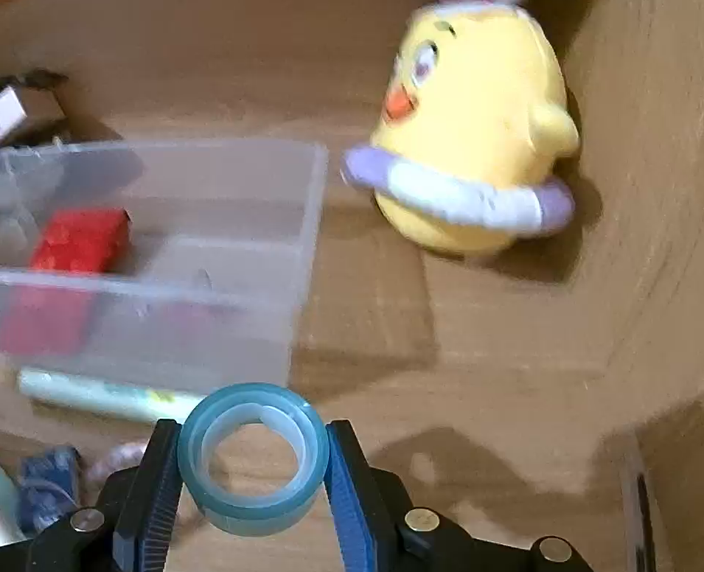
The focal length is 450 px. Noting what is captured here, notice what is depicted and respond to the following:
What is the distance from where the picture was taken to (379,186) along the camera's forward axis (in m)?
0.266

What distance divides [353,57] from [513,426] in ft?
1.014

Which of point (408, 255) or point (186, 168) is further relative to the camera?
point (408, 255)

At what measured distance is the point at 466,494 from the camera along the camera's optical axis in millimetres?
180

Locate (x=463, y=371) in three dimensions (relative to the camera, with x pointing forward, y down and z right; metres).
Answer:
(0.239, 0.045, 0.061)

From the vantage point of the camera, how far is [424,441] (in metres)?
0.201

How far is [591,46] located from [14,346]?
39.9 centimetres

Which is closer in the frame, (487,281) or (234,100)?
(487,281)

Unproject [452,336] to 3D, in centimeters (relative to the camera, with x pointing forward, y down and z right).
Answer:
(26.1, 2.8, 6.0)

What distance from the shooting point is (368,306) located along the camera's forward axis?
0.903 feet

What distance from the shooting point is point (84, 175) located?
0.284 metres

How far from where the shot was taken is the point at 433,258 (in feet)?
1.067

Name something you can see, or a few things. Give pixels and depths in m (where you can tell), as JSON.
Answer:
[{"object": "blue tape ring", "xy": [254, 460]}, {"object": "red box", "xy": [77, 246], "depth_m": 0.258}, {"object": "desk", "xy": [516, 423], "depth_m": 0.214}, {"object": "clear bin", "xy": [110, 283]}, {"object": "pale green tube", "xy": [103, 397], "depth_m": 0.183}]

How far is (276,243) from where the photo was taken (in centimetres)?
31.8

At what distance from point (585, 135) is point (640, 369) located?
0.159 meters

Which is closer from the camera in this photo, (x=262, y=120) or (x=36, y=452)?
(x=36, y=452)

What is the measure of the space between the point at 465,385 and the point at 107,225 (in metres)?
0.245

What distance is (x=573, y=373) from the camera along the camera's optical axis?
0.246 meters
